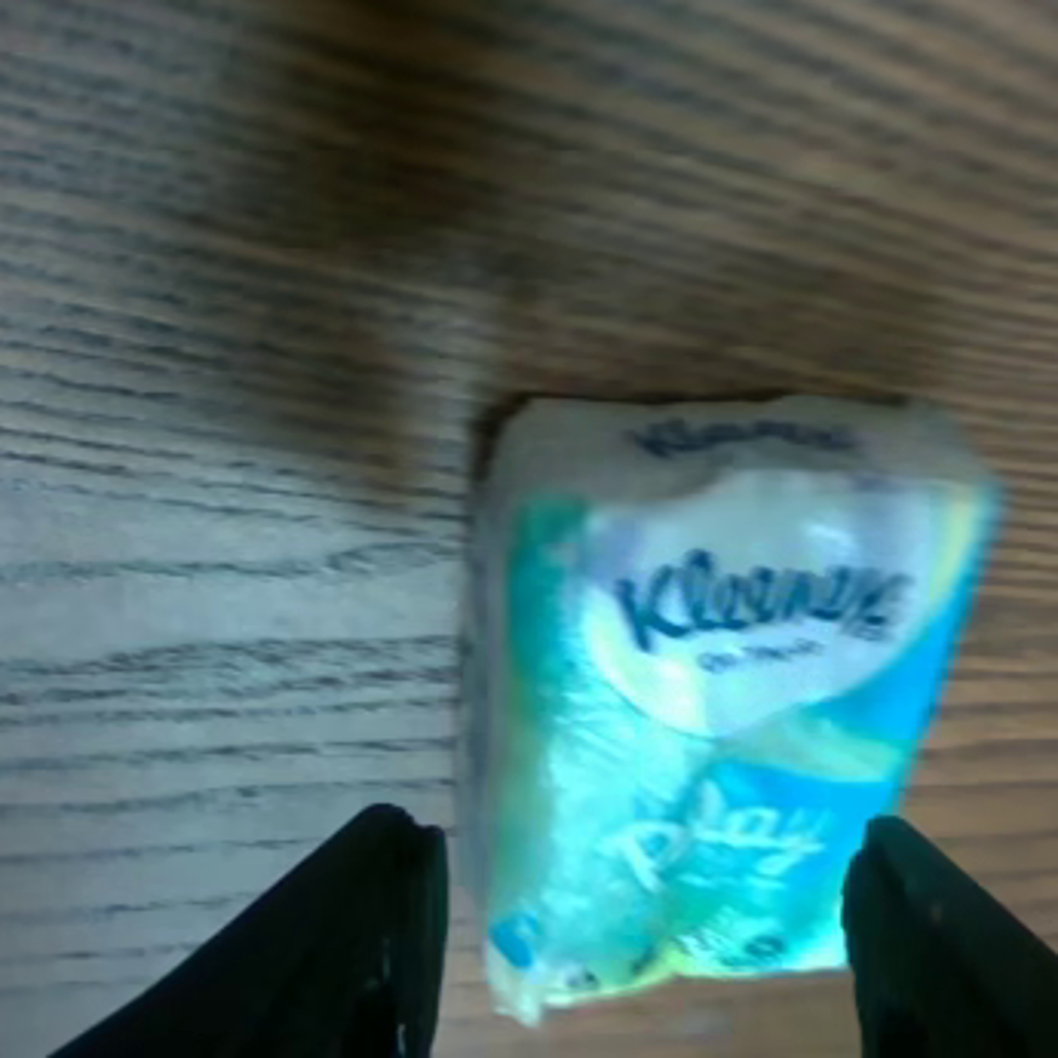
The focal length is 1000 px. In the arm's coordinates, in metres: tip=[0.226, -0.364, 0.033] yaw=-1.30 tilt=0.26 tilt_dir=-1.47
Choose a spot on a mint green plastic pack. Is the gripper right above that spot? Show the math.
Mint green plastic pack: pixel (728, 547)
Going straight down, the gripper lands at: (605, 792)
Error right in the image ≈ 0.013 m
Error up in the image ≈ 0.027 m
Image right, in the arm's axes = (cos(yaw), sin(yaw)) = (cos(-1.30), sin(-1.30)) = (0.267, -0.964)
Image up, in the arm's axes = (-sin(yaw), cos(yaw)) = (0.964, 0.267)
Move = error right * image right + error up * image up = 0.013 * (0.267, -0.964) + 0.027 * (0.964, 0.267) = (0.029, -0.005) m
New position = tip + move = (0.226, -0.364) + (0.029, -0.005) = (0.255, -0.369) m
Distance to move = sqrt(0.029^2 + (-0.005)^2) = 0.029 m
Lined up (within 0.02 m)? 0.029 >= 0.02, so no
